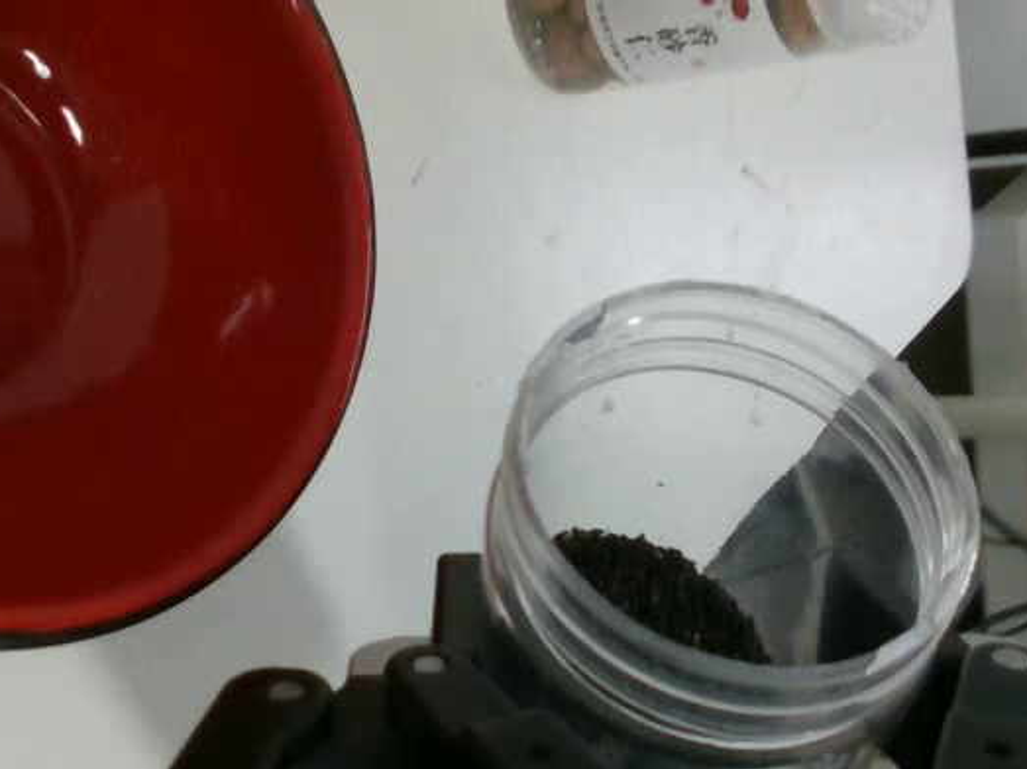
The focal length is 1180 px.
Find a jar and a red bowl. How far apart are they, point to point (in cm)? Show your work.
Jar: pixel (582, 44), depth ≈ 38.3 cm
Red bowl: pixel (107, 201), depth ≈ 27.7 cm
Gap across the image ≈ 14.1 cm
Depth gap = 38.3 - 27.7 = 10.6 cm
Distance = sqrt(gap across the image^2 + depth gap^2) = sqrt(14.1^2 + 10.6^2) = 17.6 cm
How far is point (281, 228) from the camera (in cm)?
27.3
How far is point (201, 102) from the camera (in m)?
0.265
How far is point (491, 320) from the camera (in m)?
0.397
